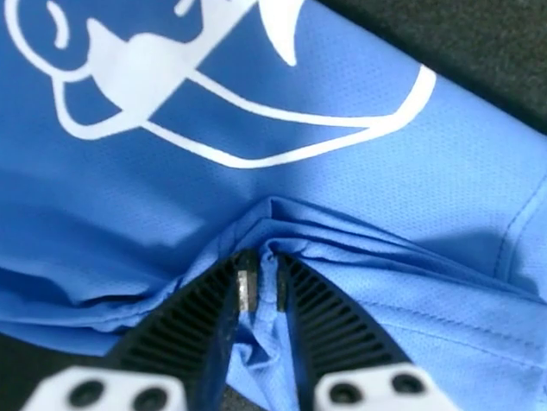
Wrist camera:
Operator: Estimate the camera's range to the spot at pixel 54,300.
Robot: Maybe 143 millimeters.
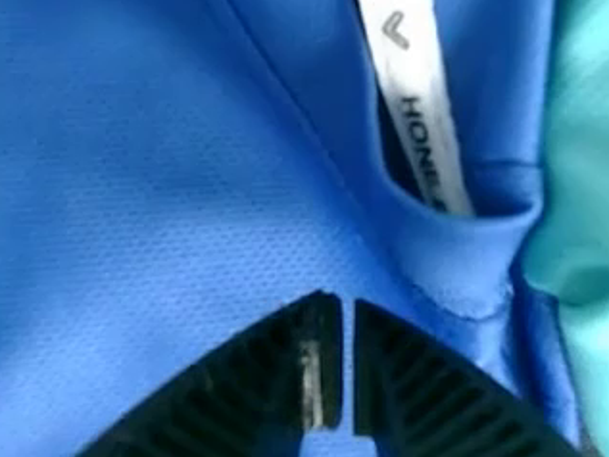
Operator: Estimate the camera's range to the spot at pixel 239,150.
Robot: Maybe 133 millimeters.
